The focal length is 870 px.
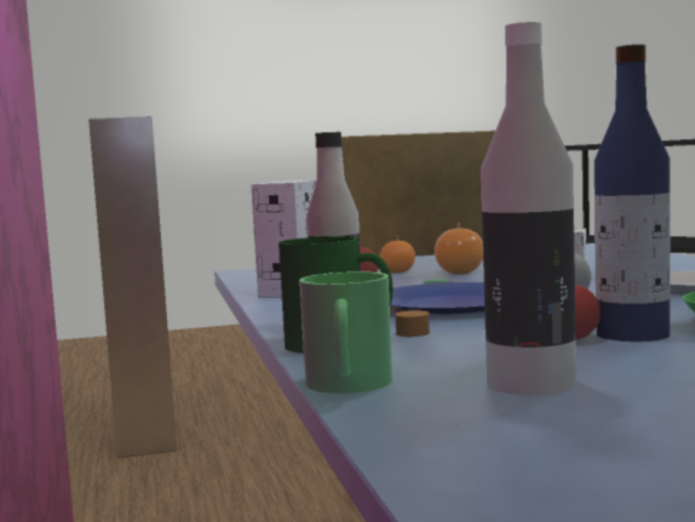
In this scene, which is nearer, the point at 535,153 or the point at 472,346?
the point at 535,153

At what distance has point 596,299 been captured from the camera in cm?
90.1

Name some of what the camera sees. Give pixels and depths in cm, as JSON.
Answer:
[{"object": "cap", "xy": [412, 323], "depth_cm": 97.0}, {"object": "mug", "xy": [350, 322], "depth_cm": 74.1}, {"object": "bottle", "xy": [528, 234], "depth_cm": 69.7}]

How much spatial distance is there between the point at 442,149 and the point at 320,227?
1979 millimetres

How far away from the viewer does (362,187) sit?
285.4 centimetres

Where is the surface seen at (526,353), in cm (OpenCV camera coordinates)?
(14.6, 7.5, 70.9)

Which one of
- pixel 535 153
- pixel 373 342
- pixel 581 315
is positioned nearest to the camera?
pixel 535 153

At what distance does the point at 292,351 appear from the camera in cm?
92.5

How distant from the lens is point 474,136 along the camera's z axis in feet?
9.589

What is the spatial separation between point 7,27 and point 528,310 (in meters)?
0.980

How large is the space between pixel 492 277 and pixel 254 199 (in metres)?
0.645

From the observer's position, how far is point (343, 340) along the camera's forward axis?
2.315ft

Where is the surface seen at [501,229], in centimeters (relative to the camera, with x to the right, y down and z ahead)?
(12.5, -2.6, 70.7)

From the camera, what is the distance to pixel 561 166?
0.697 m

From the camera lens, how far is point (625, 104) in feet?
2.912

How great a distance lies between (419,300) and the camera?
1193 mm

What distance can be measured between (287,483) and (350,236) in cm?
194.7
